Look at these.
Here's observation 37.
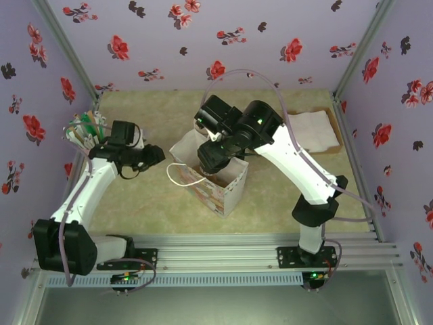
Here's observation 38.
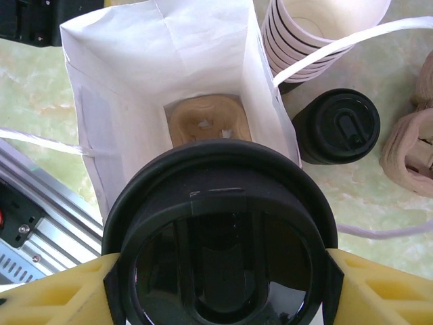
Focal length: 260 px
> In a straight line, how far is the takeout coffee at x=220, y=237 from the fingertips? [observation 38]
approx. 1.8 centimeters
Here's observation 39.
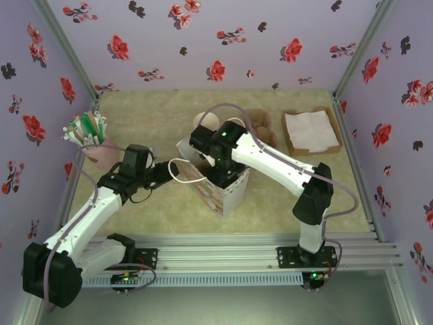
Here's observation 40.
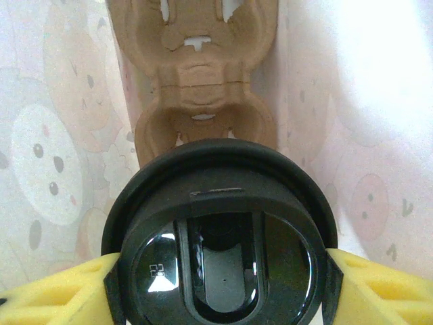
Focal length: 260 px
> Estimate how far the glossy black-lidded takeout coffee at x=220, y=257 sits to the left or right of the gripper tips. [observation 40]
0.1 centimeters left
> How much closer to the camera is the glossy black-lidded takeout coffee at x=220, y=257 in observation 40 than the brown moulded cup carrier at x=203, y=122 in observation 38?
31.0 centimeters
